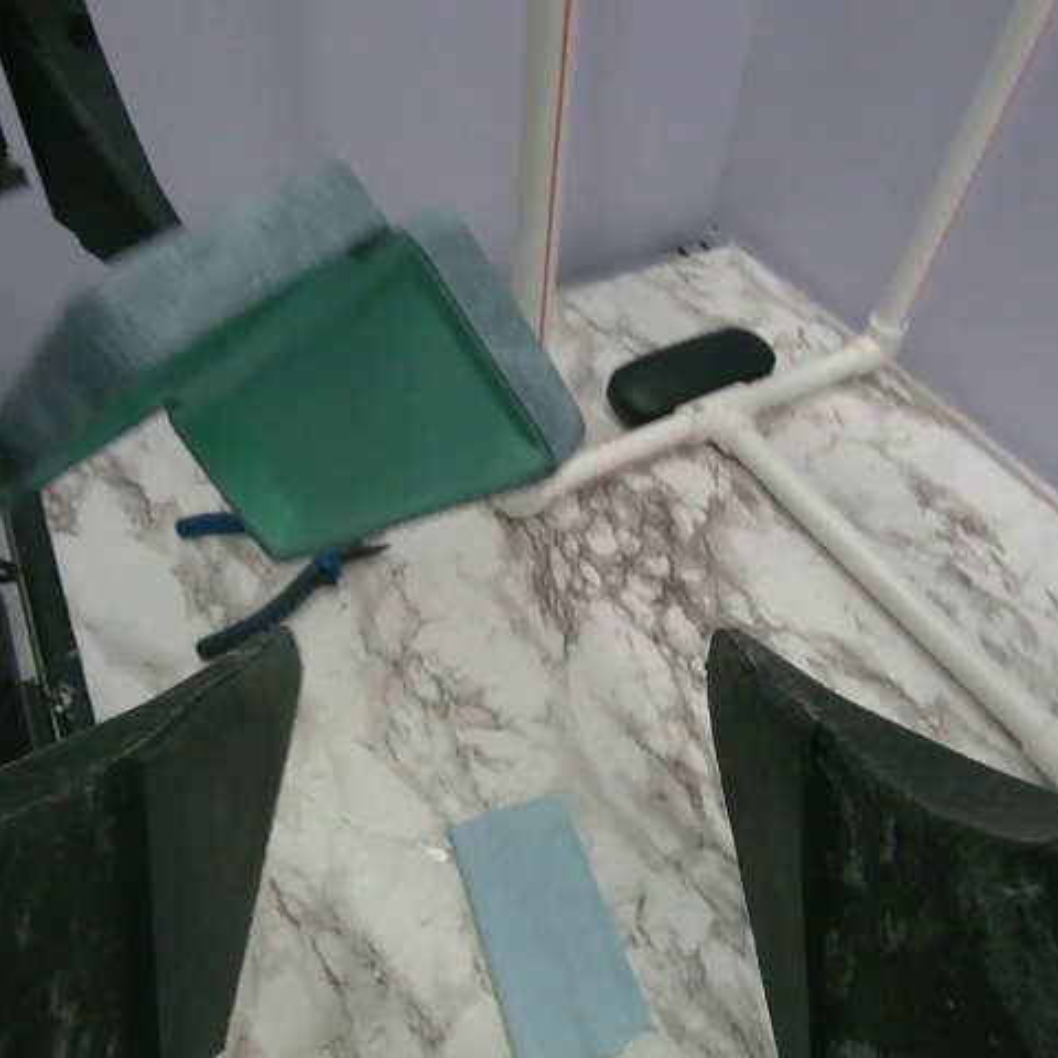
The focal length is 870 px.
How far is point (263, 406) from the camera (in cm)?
22.0
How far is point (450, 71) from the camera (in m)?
0.692
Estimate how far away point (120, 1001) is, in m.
0.083
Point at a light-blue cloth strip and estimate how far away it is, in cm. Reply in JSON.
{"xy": [563, 979], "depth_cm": 44.9}
